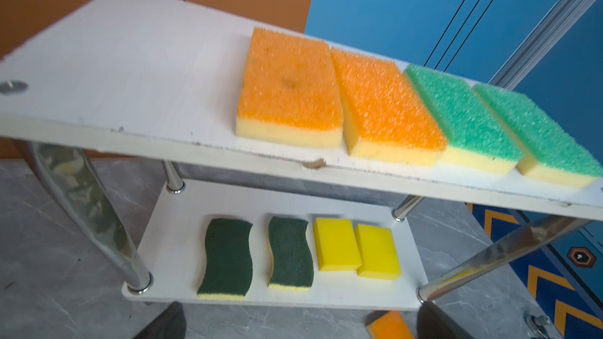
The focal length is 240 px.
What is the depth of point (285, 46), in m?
0.197
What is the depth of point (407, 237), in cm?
50.4
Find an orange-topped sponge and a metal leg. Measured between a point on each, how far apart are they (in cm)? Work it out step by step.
Orange-topped sponge: pixel (290, 104), depth ≈ 14.9 cm
Metal leg: pixel (59, 164), depth ≈ 16.0 cm
Offset in the image plane ≈ 15.9 cm
Depth offset = 16.0 - 14.9 = 1.1 cm
Straight-line distance = sqrt(offset in the image plane^2 + depth offset^2) = sqrt(15.9^2 + 1.1^2) = 15.9 cm
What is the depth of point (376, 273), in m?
0.410
